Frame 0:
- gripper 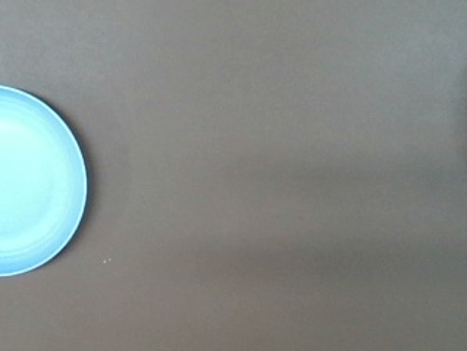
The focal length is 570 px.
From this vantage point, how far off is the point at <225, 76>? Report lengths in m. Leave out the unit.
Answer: 0.59
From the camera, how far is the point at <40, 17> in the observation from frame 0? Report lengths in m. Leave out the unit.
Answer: 0.56
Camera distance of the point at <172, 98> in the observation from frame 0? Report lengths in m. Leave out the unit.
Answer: 0.59
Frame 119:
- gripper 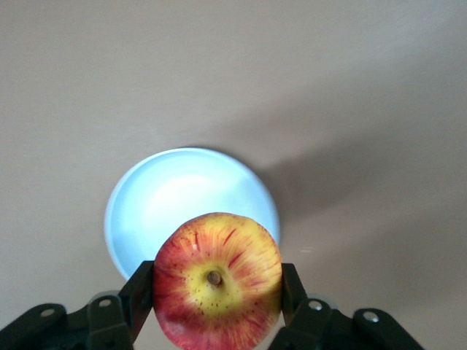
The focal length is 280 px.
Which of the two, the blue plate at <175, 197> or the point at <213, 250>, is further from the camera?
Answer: blue plate at <175, 197>
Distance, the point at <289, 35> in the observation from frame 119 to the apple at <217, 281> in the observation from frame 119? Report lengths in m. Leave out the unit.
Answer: 0.28
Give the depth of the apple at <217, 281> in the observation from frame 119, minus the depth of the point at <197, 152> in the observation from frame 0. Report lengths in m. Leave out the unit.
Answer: -0.47
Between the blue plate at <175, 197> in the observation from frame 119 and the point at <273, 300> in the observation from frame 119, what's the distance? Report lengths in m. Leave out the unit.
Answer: 0.23
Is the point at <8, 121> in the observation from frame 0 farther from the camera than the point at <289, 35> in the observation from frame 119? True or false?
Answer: True
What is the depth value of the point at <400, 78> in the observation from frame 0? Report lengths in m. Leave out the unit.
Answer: 0.62
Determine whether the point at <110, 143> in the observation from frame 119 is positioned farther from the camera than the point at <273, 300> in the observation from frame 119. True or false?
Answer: True
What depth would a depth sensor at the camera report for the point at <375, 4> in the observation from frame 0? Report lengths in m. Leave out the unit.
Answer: 0.60
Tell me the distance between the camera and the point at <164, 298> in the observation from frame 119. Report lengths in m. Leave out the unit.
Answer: 0.13
